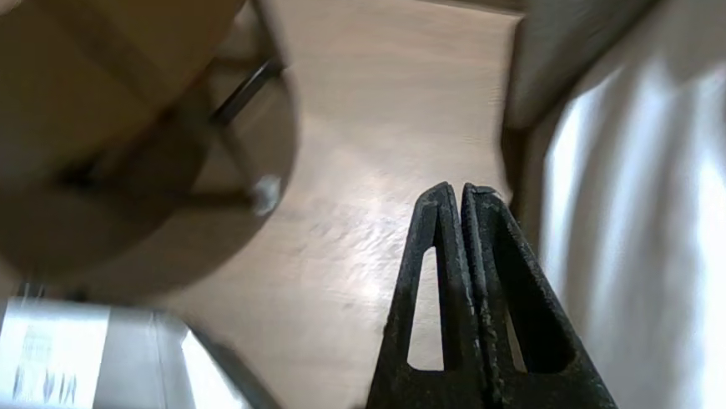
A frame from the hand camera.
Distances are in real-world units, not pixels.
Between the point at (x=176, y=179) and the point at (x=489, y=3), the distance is 22.6 inches.
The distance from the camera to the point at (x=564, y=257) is 16.2 inches.
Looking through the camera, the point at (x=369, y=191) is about 32.3 inches away.
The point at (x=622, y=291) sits 12.0 inches from the camera.
